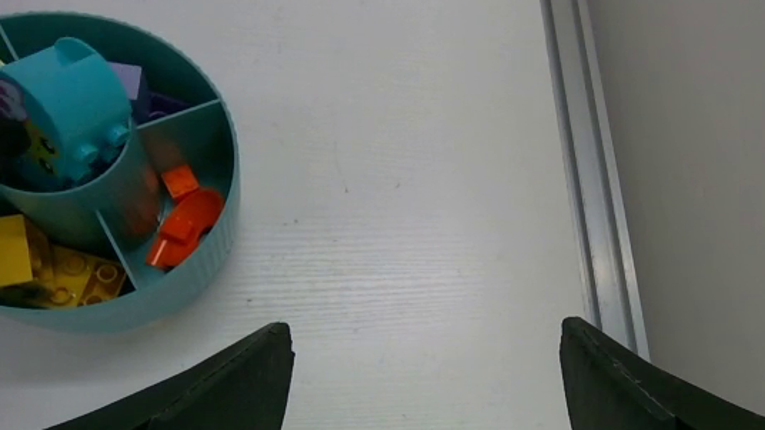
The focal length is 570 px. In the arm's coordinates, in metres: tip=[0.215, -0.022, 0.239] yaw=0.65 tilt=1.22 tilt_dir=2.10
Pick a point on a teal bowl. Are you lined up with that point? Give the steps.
Teal bowl: at (196, 136)
Spot straight below the gripper: (329, 399)
Error right in the picture: about -0.085 m
Error up in the picture: about 0.120 m
Picture right, in the arm's axes = (cos(yaw), sin(yaw)) = (cos(0.65), sin(0.65)) = (0.796, 0.605)
Picture up, in the arm's axes = (-sin(yaw), cos(yaw)) = (-0.605, 0.796)
Move = error right * picture right + error up * picture up = -0.085 * (0.796, 0.605) + 0.120 * (-0.605, 0.796) = (-0.140, 0.044) m
New position = tip + move = (0.215, -0.022) + (-0.140, 0.044) = (0.075, 0.022) m
Length of the move = sqrt((-0.140)^2 + 0.044^2) = 0.147 m
Lined up (within 0.02 m)? 0.147 >= 0.02, so no
